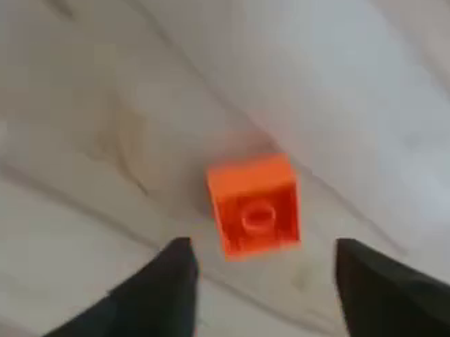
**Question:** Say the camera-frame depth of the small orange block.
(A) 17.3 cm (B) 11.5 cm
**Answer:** A

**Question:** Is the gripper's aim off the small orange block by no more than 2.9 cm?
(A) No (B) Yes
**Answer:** B

